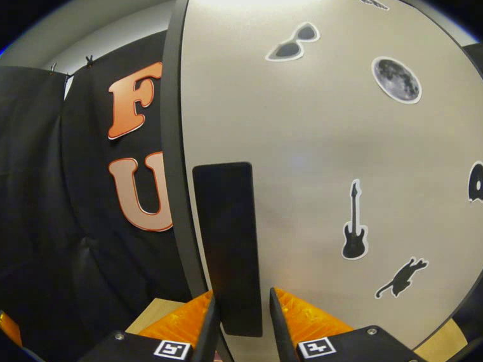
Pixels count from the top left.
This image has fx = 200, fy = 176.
[request] How wide is the dark handle, so I know how far to open the claw?
[reply] 0.031 metres
